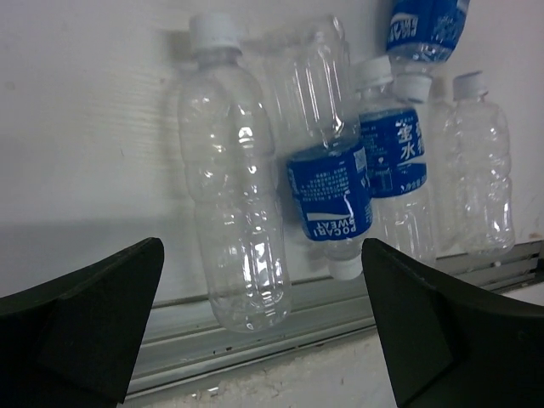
Estimate how far from the lens the aluminium rail seen at (246, 349) is. (in metres) Leave out the unit.

0.300

Between the unlabelled bottle seen at (229, 195) and the aluminium rail seen at (246, 349), what's the distance in metres? Leave out the unit.

0.160

Depth of point (218, 363) from the viewer in metres? Leave out the unit.

0.287

the depth at the unlabelled bottle seen at (229, 195) in metres? Leave out the unit.

0.216

